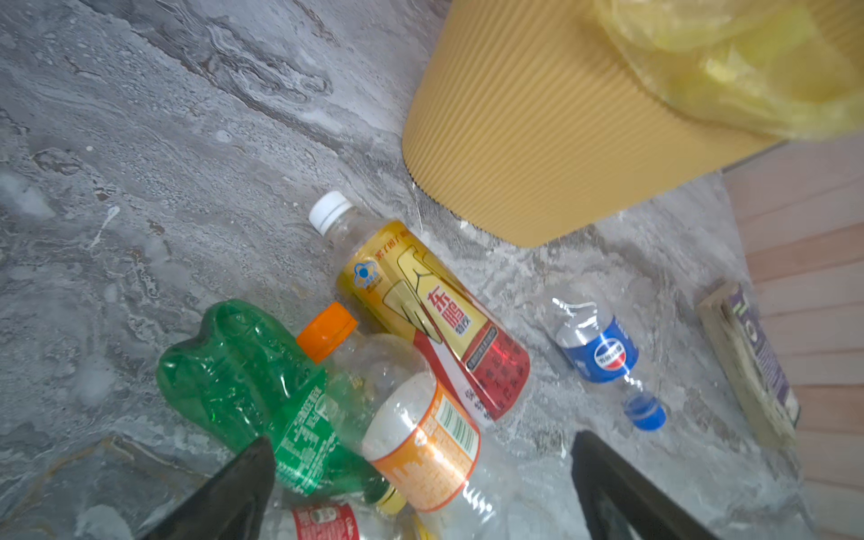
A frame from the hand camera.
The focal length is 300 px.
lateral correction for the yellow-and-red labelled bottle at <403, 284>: Left.
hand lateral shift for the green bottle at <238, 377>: Left: 94 mm.
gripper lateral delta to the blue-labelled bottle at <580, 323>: Right: 143 mm.
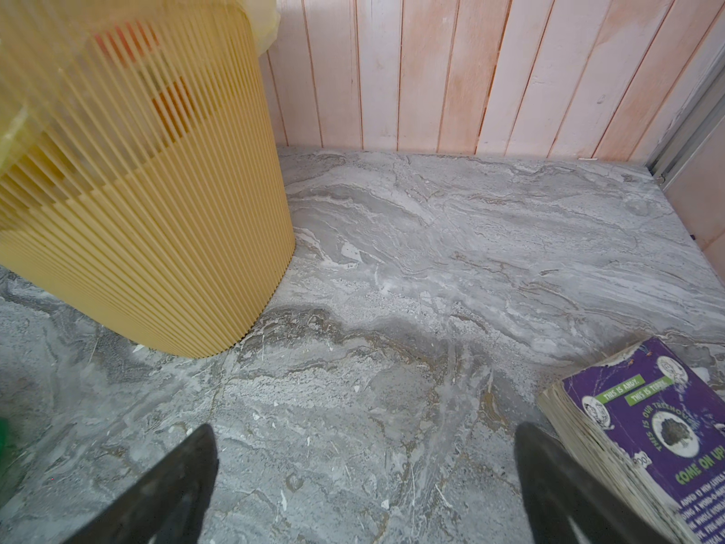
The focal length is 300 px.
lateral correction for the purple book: Right.
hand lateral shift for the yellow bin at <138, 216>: Left: 133 mm.
